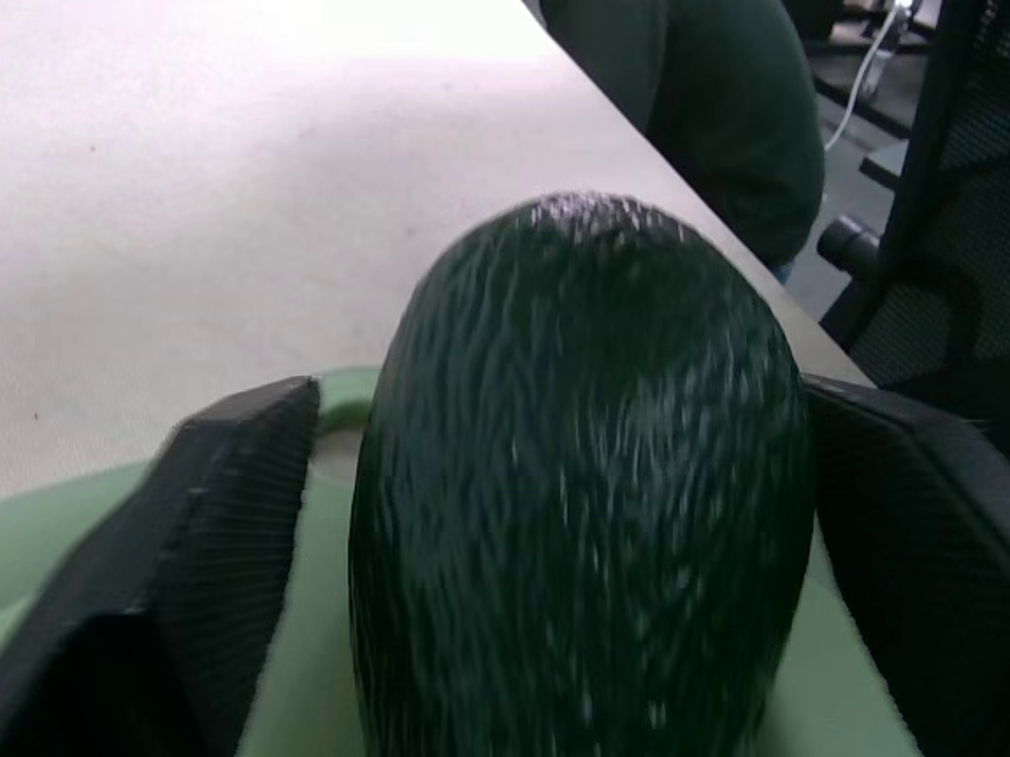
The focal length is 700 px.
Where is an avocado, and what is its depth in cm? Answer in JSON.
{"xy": [582, 519], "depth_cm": 6.6}
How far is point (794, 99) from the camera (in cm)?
71.9
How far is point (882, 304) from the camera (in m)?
0.51
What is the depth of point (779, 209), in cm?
76.3
